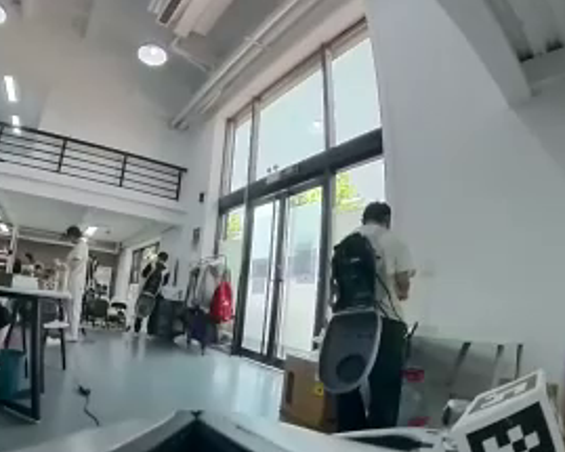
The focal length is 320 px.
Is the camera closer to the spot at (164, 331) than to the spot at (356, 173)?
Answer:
no
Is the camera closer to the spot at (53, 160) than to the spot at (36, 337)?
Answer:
no
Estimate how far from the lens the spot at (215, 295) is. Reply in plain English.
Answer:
The depth is 4.57 m.
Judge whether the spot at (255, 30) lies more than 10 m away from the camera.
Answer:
no
